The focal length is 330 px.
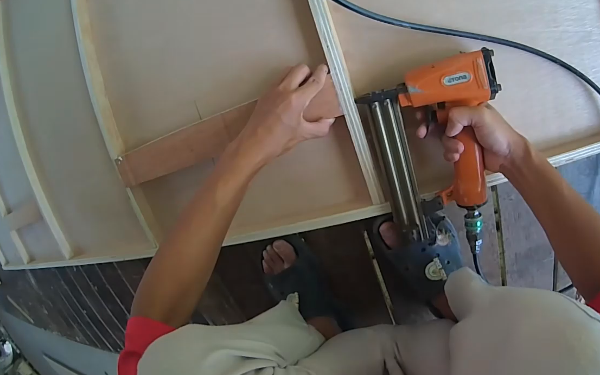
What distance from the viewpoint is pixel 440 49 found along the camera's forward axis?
14.99 inches

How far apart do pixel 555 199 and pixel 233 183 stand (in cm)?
35.6

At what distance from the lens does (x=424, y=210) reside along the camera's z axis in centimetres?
42.4

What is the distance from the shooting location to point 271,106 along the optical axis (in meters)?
0.38

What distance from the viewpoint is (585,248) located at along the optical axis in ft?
0.81

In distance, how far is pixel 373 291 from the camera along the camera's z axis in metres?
0.57

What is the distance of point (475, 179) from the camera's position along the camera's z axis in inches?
14.72

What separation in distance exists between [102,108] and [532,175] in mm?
681

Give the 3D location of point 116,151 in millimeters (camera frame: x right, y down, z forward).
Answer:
(-347, -56, 553)

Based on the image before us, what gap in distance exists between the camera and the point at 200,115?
0.50 metres

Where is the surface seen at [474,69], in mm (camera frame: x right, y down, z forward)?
(192, -131, 319)

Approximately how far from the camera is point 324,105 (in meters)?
0.42

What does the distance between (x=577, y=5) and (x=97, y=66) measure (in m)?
0.80

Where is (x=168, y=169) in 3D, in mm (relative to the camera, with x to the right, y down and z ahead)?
(-215, -24, 512)

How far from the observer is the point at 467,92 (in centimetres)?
33.4
